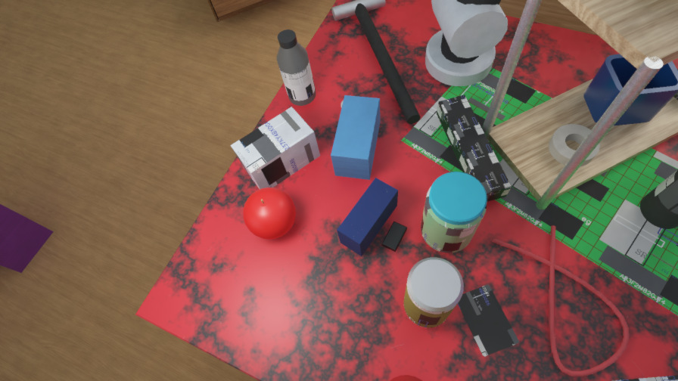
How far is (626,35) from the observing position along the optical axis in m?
0.399

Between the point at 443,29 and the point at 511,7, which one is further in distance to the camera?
the point at 511,7

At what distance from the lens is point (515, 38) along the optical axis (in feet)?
1.732

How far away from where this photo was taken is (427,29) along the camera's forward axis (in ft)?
2.791

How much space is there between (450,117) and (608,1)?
0.996 feet

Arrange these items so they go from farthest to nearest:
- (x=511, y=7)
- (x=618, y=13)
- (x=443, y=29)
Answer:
(x=511, y=7), (x=443, y=29), (x=618, y=13)

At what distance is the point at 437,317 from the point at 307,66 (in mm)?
460

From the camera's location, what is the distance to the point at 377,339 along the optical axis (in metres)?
0.591

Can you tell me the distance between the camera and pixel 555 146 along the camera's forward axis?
0.662 m

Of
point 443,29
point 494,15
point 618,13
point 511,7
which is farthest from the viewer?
point 511,7

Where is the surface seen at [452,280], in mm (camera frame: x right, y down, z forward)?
(135, 107, 497)

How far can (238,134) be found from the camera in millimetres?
1801

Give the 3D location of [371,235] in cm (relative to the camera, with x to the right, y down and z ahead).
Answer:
(4.8, 6.8, 63.1)

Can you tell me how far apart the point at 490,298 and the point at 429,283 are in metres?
0.156

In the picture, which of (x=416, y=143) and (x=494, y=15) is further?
(x=416, y=143)

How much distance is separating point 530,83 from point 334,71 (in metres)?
0.366

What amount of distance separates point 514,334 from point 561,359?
0.064 m

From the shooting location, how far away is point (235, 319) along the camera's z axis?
0.624m

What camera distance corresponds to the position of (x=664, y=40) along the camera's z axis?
39.2cm

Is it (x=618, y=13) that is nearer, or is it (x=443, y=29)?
(x=618, y=13)

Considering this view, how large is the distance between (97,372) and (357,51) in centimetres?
135.3

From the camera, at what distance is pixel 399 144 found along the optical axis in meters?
0.733

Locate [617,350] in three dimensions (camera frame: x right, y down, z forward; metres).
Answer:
(0.367, 0.210, 0.551)
